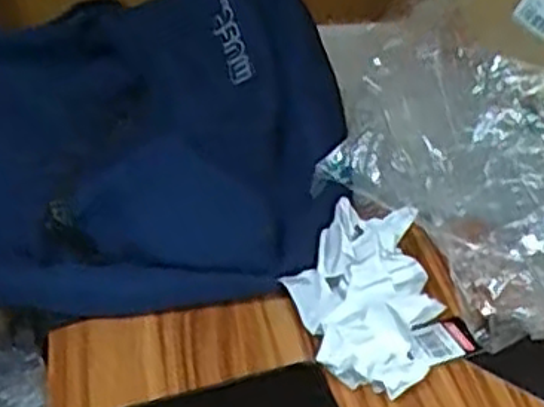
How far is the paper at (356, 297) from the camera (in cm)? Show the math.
Edges: (340, 199), (422, 380)
Actual size: about 12.9 cm
Apparent size = sqrt((422 - 340)^2 + (380 - 199)^2) = 199 px
Focal length: about 870 px
Depth = focal length * actual size / apparent size = 870 * 12.9 / 199 = 56.4 cm
